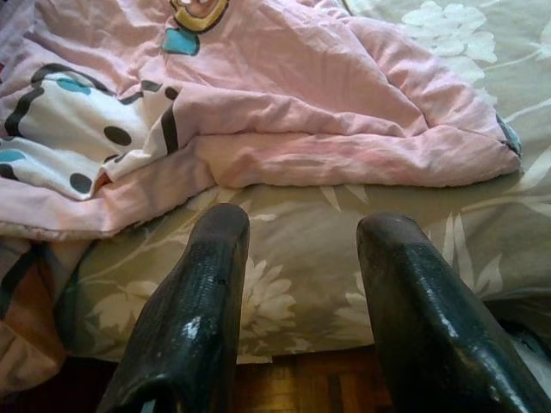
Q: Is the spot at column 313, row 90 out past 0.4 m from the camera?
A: No.
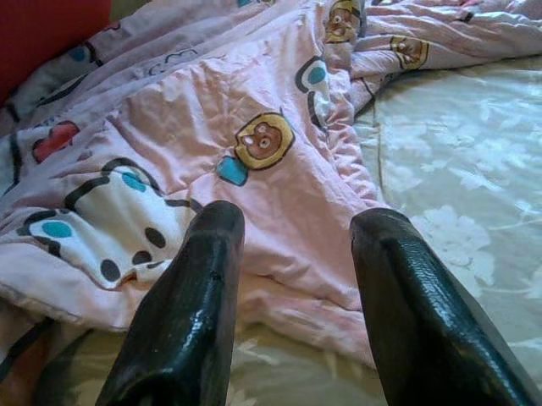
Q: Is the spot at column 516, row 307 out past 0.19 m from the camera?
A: Yes.
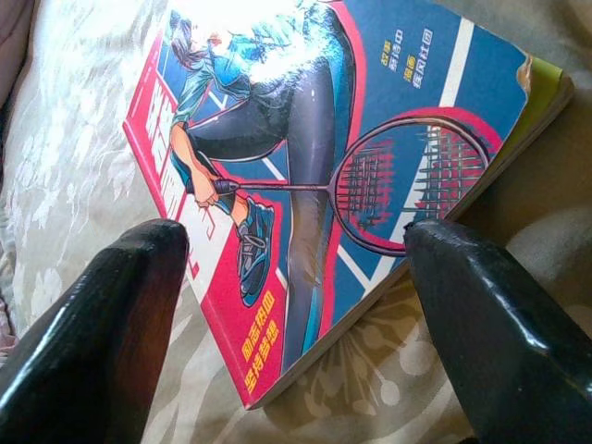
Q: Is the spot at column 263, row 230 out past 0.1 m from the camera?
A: Yes.
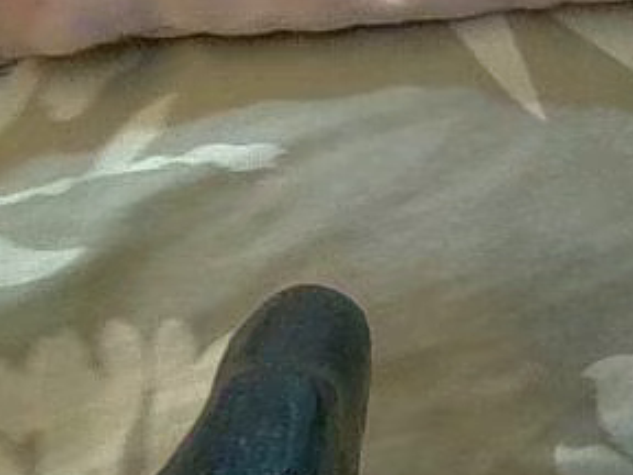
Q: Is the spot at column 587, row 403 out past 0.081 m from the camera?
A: Yes.
